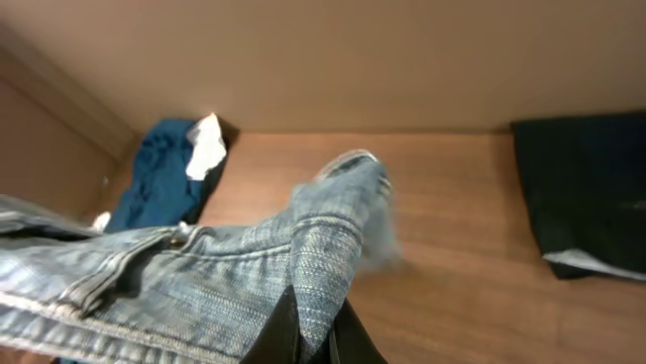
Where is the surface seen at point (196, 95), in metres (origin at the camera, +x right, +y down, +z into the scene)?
(-0.283, -0.196, 0.749)

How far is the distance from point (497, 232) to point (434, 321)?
16.7 centimetres

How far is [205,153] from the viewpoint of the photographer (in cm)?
82.1

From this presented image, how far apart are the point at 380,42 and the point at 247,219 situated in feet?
1.41

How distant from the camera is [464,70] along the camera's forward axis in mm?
484

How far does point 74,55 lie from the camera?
734mm

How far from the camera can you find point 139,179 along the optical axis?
2.802ft

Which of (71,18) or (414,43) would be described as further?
(71,18)

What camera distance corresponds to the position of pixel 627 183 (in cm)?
42.7

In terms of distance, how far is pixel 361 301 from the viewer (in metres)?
0.52

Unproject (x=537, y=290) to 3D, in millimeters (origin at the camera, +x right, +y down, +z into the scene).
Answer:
(299, 150, 445)

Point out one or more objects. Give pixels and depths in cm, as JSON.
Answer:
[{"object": "dark black fabric garment", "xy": [584, 187], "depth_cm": 44.2}, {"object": "small white cloth", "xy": [207, 142], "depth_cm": 82.9}, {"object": "pale strip", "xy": [596, 264], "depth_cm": 41.2}, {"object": "crumpled dark-blue fabric garment", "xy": [156, 177], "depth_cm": 83.5}]

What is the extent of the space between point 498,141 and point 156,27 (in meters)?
0.64

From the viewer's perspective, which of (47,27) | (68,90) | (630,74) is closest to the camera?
(630,74)

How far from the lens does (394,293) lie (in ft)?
1.67

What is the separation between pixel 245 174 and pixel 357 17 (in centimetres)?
44.1

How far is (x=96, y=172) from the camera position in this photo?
3.151 feet

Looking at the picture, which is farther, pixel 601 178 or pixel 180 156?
pixel 180 156
